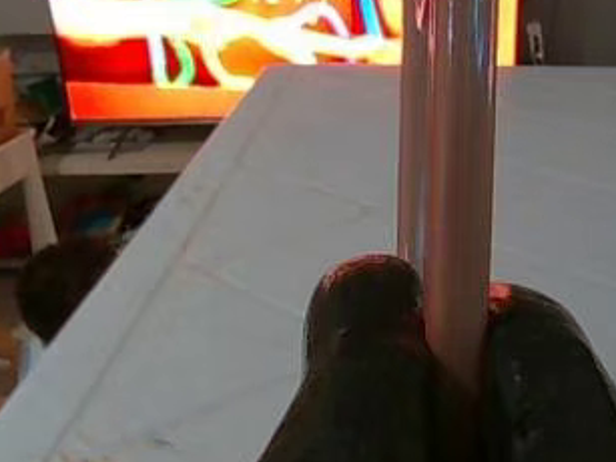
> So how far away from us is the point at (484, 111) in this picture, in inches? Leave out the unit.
3.0
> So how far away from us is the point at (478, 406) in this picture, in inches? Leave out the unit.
3.0
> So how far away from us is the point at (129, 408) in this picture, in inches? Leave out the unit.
11.6
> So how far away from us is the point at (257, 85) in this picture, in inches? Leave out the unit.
30.4
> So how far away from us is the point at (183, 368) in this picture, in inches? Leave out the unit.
12.4
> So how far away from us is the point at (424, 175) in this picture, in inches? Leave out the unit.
3.1
